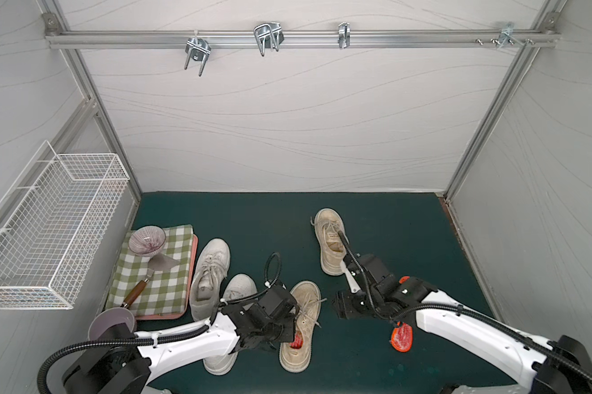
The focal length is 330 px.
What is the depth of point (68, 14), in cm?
80.1
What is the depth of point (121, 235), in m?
1.114
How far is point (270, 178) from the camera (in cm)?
119.0
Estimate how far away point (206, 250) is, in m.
1.028
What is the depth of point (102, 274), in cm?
102.6
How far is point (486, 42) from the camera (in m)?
0.805
